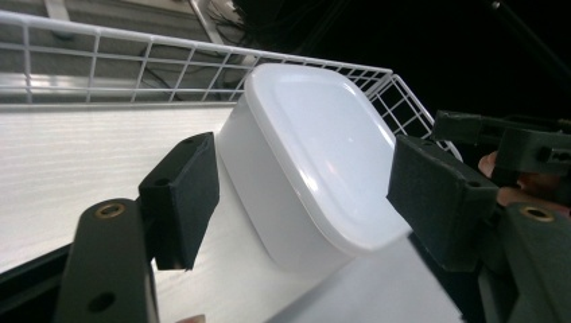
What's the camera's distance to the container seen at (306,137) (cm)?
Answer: 33.6 centimeters
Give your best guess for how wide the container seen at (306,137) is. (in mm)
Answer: 247 millimeters
